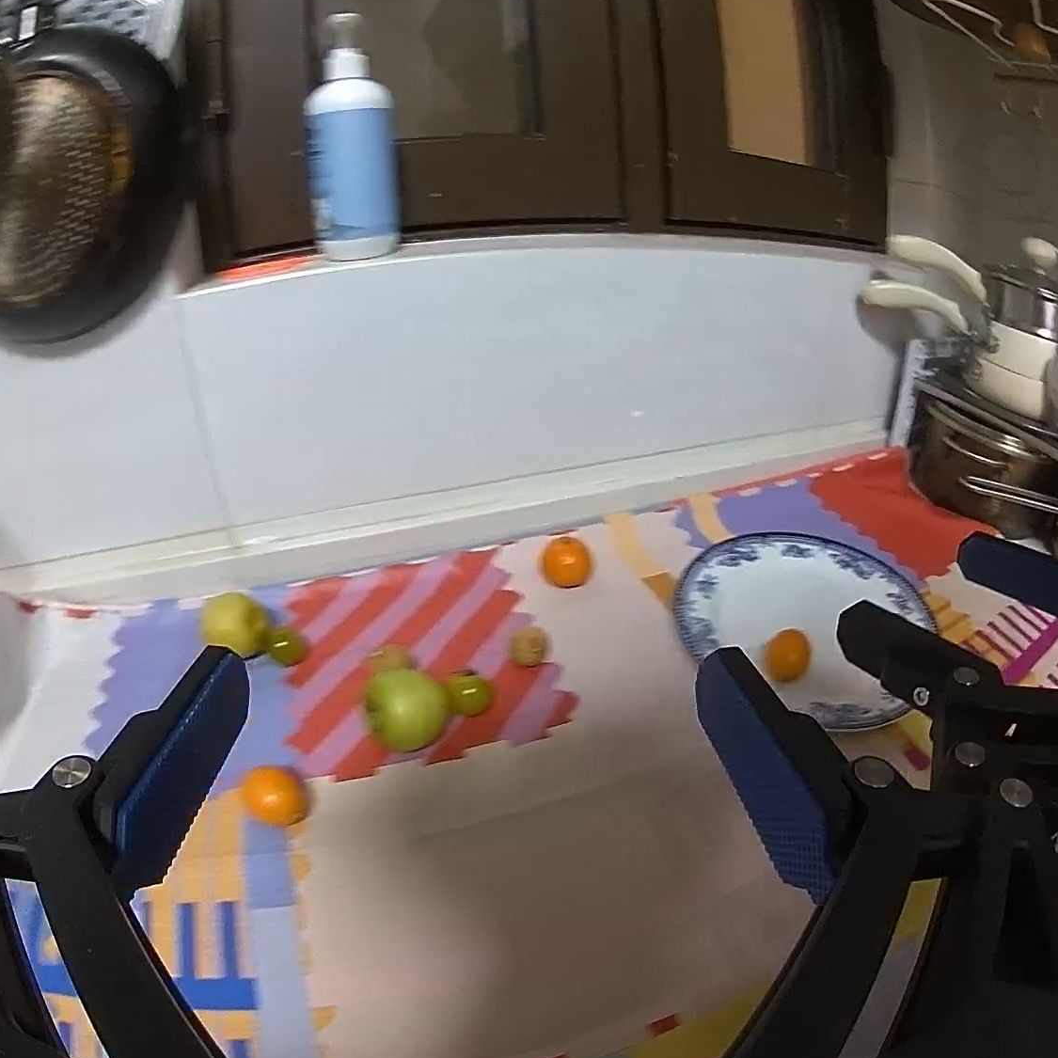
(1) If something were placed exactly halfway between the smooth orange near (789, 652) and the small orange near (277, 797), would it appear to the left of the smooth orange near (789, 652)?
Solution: yes
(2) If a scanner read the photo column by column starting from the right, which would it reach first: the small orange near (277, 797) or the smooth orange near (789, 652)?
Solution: the smooth orange
